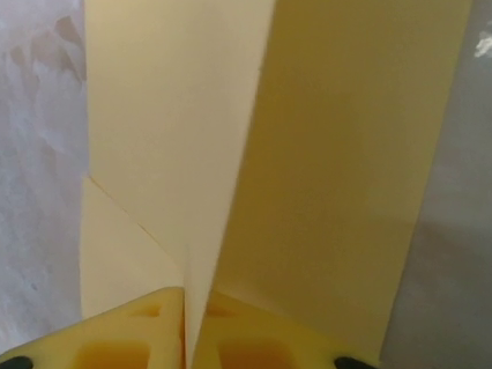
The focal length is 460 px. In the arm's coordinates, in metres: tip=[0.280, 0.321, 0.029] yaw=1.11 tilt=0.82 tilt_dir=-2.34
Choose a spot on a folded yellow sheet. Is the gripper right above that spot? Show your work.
Folded yellow sheet: pixel (194, 86)
Spot straight below the gripper: (231, 281)
Error right in the image ≈ -0.013 m
Error up in the image ≈ 0.043 m
Image right, in the arm's axes = (cos(yaw), sin(yaw)) = (cos(1.11), sin(1.11)) = (0.445, 0.896)
Image up, in the arm's axes = (-sin(yaw), cos(yaw)) = (-0.896, 0.445)
Move = error right · image right + error up · image up = -0.013 · (0.445, 0.896) + 0.043 · (-0.896, 0.445) = (-0.044, 0.007) m
New position = tip + move = (0.280, 0.321) + (-0.044, 0.007) = (0.236, 0.328) m
Distance to move = √((-0.044)² + 0.007²) = 0.045 m
Lined up (within 0.02 m)? 0.045 ≥ 0.02, so no
